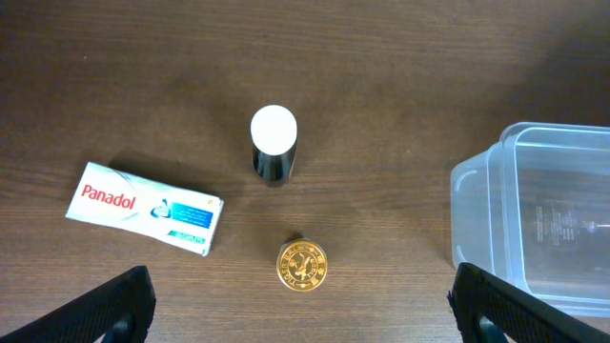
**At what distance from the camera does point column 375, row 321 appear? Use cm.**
The depth is 28.7 cm.

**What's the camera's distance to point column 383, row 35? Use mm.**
The camera is 346 mm from point column 383, row 35.

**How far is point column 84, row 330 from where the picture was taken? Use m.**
0.067 m or so.

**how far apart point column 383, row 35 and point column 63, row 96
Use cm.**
Around 34.2 cm, point to point.

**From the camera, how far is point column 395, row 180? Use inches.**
Maybe 12.4 in.

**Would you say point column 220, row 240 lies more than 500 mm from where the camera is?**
Nope

